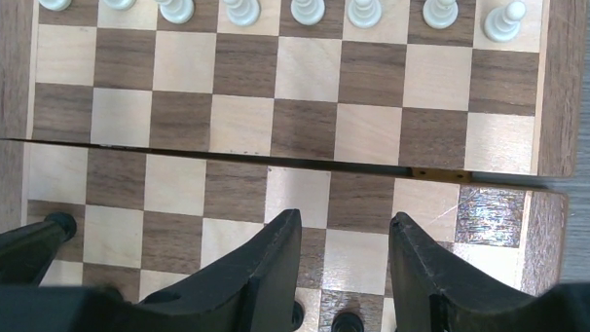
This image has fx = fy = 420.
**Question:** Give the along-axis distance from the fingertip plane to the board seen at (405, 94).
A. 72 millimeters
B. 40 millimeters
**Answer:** A

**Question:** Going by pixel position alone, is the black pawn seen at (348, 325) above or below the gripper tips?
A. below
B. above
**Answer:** A

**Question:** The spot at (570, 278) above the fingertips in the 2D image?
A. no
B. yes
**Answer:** A

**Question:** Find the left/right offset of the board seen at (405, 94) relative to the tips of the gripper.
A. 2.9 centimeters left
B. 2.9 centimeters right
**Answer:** B

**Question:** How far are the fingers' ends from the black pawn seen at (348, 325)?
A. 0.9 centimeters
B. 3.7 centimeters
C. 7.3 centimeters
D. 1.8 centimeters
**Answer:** C

